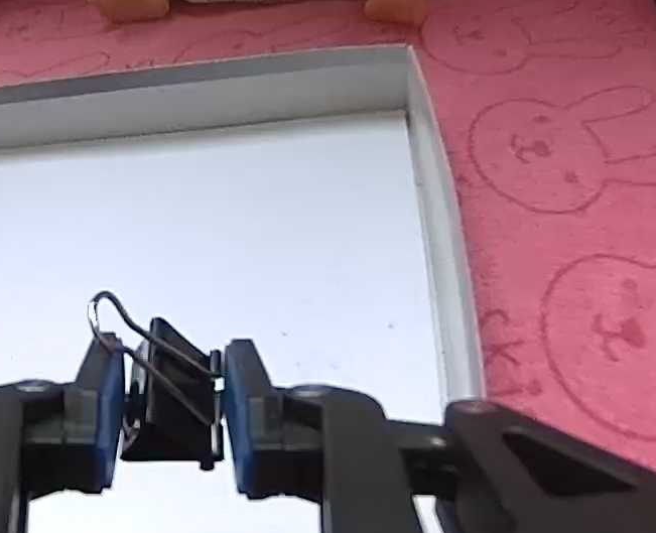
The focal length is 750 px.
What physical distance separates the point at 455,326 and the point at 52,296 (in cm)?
15.3

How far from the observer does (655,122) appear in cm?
32.9

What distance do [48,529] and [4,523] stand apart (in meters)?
0.166

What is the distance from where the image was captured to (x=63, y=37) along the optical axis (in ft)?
1.485

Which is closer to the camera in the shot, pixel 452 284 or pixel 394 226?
pixel 452 284

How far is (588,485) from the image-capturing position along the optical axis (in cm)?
7.9

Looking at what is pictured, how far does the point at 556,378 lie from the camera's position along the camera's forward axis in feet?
0.787

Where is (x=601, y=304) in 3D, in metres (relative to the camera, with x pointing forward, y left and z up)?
(0.259, -0.099, -0.016)

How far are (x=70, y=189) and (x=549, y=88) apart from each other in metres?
0.236

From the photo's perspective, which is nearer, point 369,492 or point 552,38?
point 369,492

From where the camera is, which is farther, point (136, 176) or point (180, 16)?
point (180, 16)

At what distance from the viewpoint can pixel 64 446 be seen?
8.9 centimetres

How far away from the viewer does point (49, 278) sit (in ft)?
0.933

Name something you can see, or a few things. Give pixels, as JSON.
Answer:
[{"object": "black binder clip", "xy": [176, 404]}]

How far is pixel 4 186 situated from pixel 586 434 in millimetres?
274

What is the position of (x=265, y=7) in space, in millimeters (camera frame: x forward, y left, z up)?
(444, 36, 159)

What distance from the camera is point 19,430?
0.269 ft

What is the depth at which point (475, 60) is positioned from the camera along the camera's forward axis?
0.378 meters
